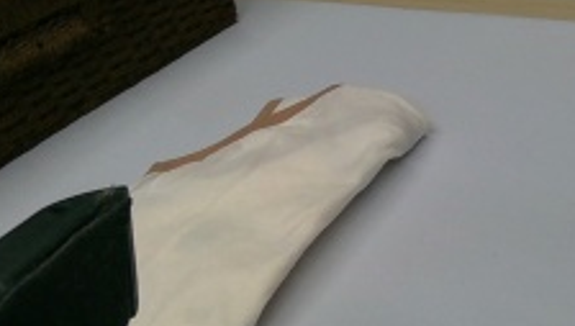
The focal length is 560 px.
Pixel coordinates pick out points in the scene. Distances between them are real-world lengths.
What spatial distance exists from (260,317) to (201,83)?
0.857 feet

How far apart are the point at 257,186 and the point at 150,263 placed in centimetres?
7.0

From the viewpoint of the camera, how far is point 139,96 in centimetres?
48.6

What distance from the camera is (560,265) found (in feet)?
0.767

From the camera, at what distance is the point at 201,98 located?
0.454m

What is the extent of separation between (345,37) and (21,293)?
43.7 cm

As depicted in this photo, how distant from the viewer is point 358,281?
260 millimetres

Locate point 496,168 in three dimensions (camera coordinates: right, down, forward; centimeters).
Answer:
(11.5, 0.3, 29.5)

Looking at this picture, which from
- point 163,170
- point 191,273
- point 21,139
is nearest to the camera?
point 191,273

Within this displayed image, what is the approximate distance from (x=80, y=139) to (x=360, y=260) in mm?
271

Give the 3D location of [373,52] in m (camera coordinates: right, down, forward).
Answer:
(0.069, -0.088, 0.442)

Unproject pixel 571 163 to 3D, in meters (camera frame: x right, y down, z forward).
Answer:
(0.151, 0.000, 0.282)

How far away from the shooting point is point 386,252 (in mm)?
270

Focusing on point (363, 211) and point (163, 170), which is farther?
point (163, 170)

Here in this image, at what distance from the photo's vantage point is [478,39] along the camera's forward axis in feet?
1.360

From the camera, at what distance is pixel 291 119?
0.360 meters

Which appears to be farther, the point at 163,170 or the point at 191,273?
the point at 163,170

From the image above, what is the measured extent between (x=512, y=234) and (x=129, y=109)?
0.326m

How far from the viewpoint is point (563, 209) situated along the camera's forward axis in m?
0.259

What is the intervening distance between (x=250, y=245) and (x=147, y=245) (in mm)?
64

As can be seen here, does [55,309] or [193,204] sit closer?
[55,309]

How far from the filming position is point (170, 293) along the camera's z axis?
0.897ft

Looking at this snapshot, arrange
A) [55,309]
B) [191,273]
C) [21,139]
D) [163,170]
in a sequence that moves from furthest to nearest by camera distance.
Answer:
[21,139] > [163,170] > [191,273] > [55,309]
